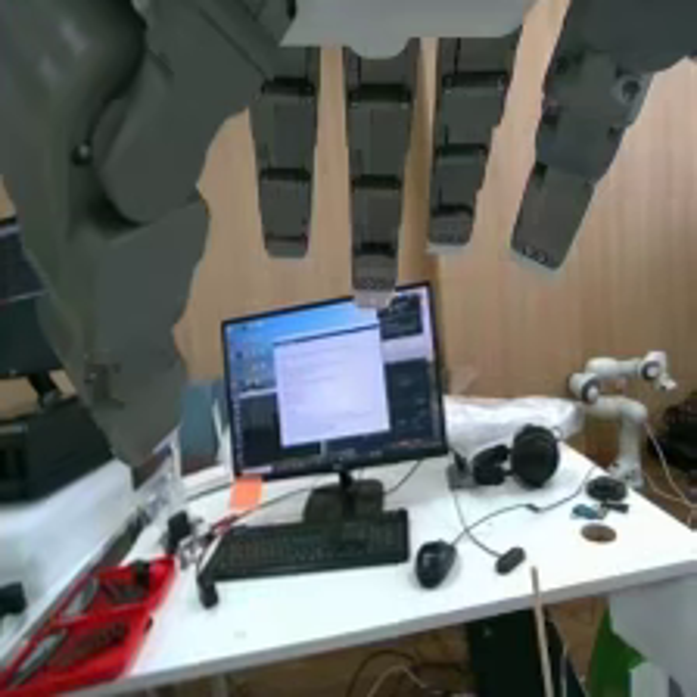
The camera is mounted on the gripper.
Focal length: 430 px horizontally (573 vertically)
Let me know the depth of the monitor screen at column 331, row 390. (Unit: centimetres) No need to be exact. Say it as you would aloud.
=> one hundred seven centimetres
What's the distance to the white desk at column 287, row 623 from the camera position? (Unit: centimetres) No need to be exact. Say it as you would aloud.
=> seventy-four centimetres
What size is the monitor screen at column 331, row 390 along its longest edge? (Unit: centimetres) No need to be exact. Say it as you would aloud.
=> fifty-three centimetres
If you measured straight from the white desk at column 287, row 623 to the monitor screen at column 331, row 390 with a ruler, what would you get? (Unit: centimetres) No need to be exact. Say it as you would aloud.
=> forty-four centimetres
